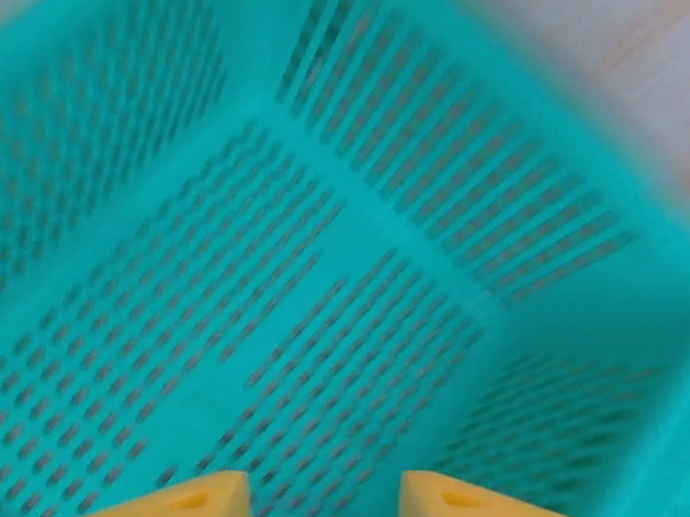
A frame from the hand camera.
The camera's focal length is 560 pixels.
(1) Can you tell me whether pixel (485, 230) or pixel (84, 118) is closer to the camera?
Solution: pixel (84, 118)
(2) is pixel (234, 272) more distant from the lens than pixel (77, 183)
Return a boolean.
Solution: true
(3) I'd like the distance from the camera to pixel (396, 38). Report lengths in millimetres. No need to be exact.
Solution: 230
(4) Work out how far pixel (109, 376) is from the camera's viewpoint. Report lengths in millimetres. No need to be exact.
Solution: 251
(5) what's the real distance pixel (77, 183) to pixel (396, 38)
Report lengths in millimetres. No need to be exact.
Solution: 146
